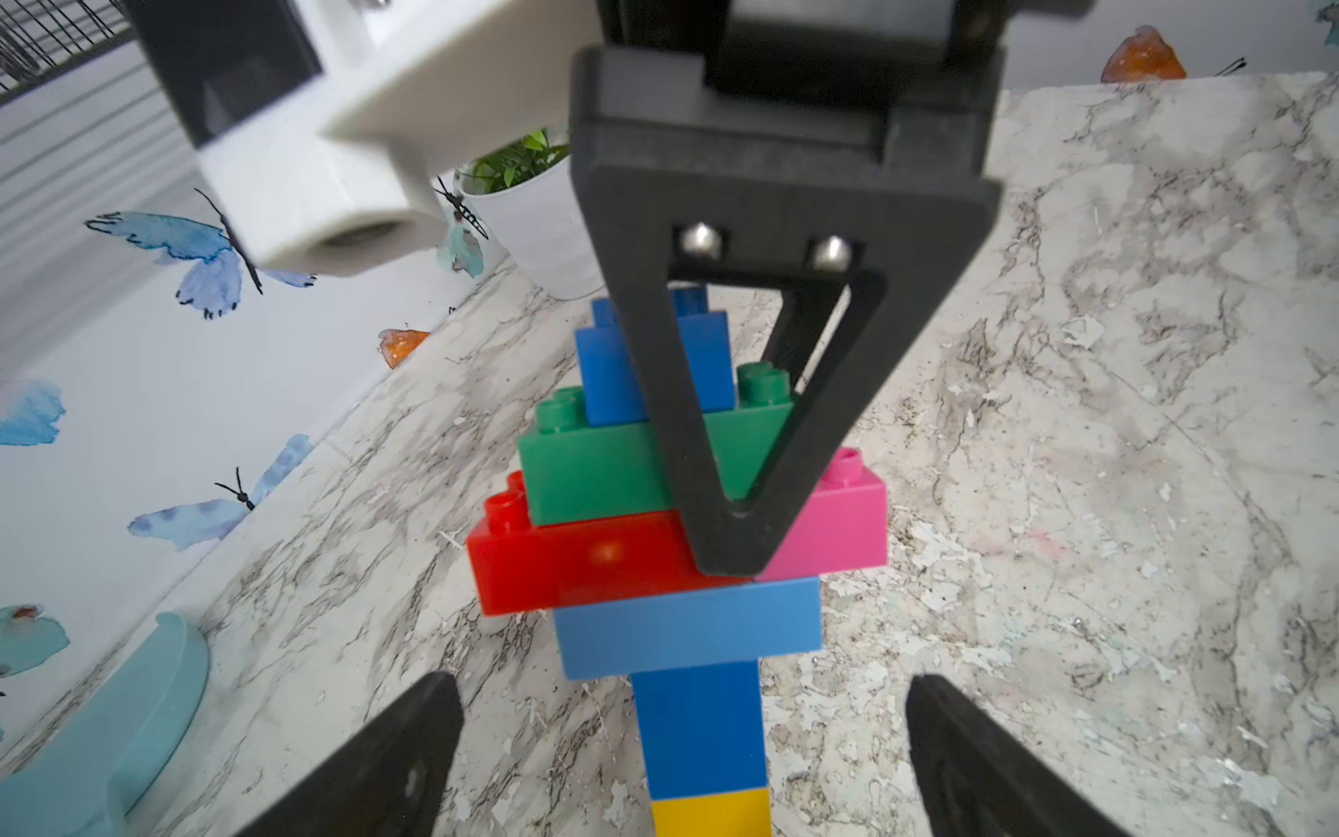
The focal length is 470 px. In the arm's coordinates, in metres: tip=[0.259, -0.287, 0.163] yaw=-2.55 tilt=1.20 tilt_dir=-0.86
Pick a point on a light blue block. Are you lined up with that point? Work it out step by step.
Light blue block: at (689, 637)
Spot straight below the gripper: (721, 733)
Error right in the image ≈ 0.001 m
Error up in the image ≈ 0.012 m
Image right, in the arm's axes = (cos(yaw), sin(yaw)) = (cos(-2.55), sin(-2.55)) = (-0.830, -0.558)
Image up, in the arm's axes = (-sin(yaw), cos(yaw)) = (0.558, -0.830)
Move = error right × image right + error up × image up = 0.001 × (-0.830, -0.558) + 0.012 × (0.558, -0.830) = (0.006, -0.011) m
Target = tip + move = (0.259, -0.287) + (0.006, -0.011) = (0.265, -0.298) m
Length of the move = √(0.006² + (-0.011)²) = 0.013 m
Lined up (within 0.02 m)? 0.013 < 0.02, so yes
